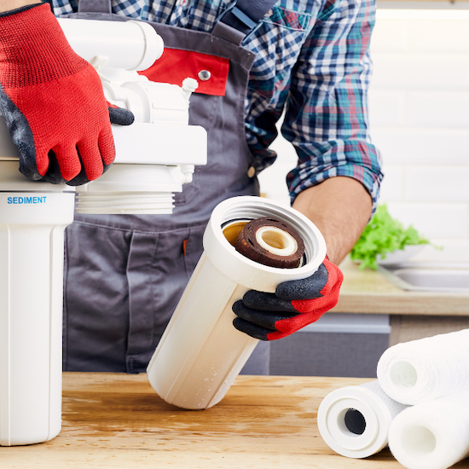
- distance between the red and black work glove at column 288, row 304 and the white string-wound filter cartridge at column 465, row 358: 7.7 inches
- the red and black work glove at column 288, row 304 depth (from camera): 41.2 inches
